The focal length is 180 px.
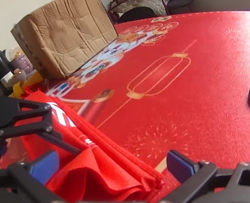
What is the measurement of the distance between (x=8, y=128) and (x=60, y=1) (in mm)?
462

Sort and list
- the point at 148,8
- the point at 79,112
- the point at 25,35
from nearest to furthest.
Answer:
the point at 79,112 < the point at 25,35 < the point at 148,8

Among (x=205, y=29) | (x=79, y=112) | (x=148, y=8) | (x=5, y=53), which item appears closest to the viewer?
(x=79, y=112)

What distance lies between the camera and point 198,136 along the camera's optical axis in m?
0.192

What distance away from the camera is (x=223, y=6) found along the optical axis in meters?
1.079

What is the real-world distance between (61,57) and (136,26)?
0.360 meters

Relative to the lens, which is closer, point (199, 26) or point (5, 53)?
point (199, 26)

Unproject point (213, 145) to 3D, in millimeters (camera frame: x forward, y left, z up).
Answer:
(174, -93, -45)

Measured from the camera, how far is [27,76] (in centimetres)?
83.5

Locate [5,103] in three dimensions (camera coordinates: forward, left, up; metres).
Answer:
(0.198, 0.151, -0.001)

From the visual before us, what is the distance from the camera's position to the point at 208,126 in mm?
196

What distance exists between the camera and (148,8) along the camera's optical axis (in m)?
1.055

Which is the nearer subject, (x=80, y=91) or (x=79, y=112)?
(x=79, y=112)

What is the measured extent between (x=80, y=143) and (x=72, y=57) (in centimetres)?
41.8

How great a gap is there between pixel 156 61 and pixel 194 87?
14.2 cm

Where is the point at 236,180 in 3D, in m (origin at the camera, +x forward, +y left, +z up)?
(0.064, -0.050, -0.034)

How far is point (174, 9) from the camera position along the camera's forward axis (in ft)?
3.732

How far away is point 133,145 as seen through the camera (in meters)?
0.223

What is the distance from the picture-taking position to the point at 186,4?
3.766ft

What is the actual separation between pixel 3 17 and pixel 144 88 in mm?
1085

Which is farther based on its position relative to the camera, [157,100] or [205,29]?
[205,29]

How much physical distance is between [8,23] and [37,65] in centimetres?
63.2

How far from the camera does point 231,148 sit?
0.525ft
